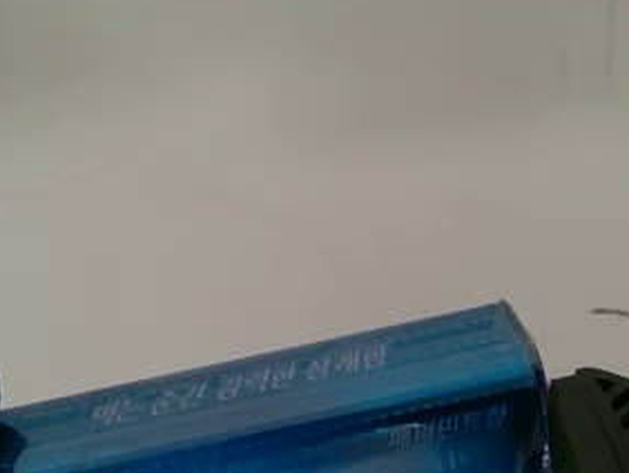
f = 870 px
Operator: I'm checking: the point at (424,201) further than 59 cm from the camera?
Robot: No
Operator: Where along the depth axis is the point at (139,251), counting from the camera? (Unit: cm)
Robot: Close to 24.6 cm.
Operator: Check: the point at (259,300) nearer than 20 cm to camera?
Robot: No
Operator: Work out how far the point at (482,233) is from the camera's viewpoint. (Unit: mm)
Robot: Estimated at 262 mm.
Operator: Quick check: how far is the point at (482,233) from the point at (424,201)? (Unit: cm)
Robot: Approximately 2.1 cm.
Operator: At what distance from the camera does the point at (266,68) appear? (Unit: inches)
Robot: Maybe 9.8 in.
